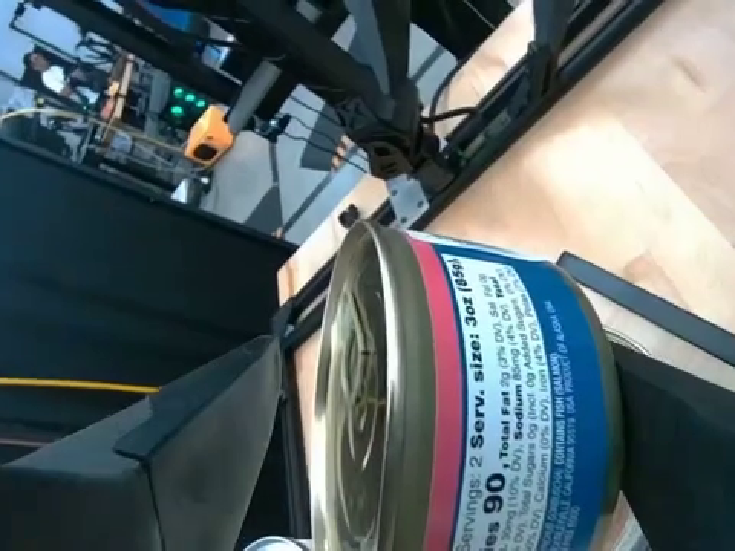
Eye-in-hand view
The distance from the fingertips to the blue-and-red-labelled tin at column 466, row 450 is 3.1 centimeters.
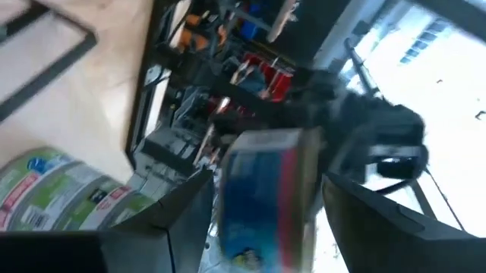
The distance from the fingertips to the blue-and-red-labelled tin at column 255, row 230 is 3.0 centimeters.
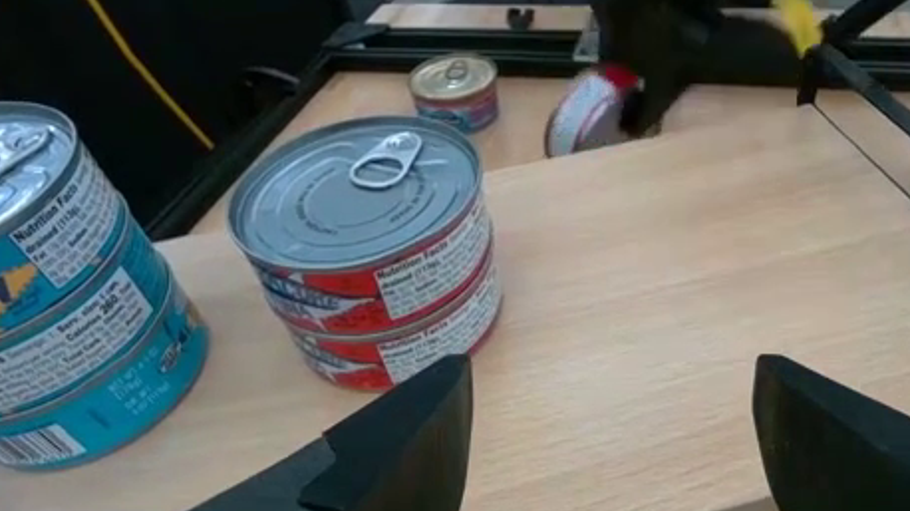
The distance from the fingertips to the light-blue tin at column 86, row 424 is 20.0 centimeters.
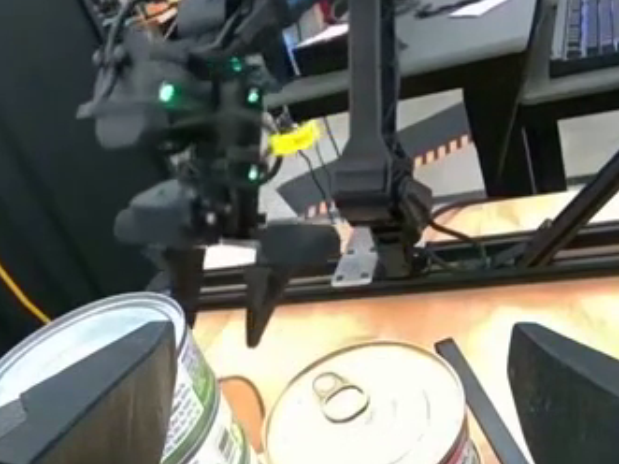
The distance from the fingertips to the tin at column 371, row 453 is 14.7 centimeters.
